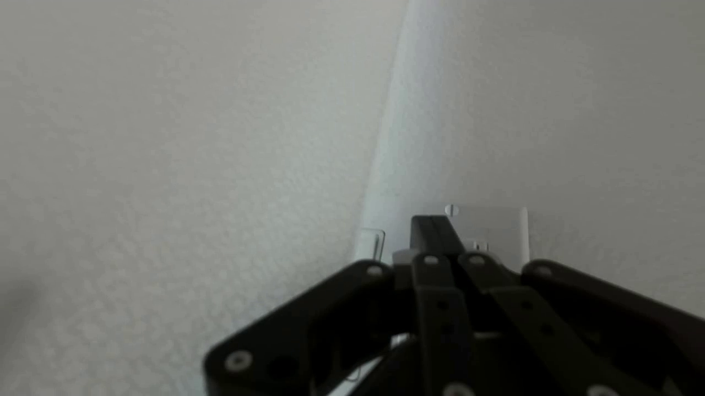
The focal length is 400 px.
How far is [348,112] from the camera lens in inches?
8.70

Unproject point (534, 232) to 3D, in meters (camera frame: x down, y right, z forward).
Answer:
(0.016, 0.084, 0.190)

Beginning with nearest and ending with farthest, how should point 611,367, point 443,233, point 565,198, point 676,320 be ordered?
1. point 611,367
2. point 676,320
3. point 443,233
4. point 565,198

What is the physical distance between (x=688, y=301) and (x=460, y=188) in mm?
105

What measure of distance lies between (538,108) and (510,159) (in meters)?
0.031

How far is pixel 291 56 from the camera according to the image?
235 mm

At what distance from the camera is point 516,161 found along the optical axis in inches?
7.91

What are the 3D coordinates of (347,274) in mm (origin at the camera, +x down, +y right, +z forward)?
(22, -2, 118)

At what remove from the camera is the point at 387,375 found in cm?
8.4

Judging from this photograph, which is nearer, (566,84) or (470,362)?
(470,362)

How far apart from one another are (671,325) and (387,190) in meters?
0.131

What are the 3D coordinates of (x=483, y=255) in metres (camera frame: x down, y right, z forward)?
(0.018, 0.041, 0.129)

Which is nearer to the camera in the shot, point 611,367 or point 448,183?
point 611,367

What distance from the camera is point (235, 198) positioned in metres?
0.221

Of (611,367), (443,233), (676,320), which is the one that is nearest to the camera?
(611,367)

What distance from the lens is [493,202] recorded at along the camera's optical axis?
0.197 m

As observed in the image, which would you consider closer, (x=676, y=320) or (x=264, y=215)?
(x=676, y=320)

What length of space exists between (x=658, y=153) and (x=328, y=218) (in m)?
0.161

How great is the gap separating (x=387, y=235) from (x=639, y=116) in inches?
5.32

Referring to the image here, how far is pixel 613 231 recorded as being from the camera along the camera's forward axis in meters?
0.186

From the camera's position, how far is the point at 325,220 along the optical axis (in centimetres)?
21.0

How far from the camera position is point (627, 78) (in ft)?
0.660

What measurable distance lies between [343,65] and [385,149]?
0.056 metres
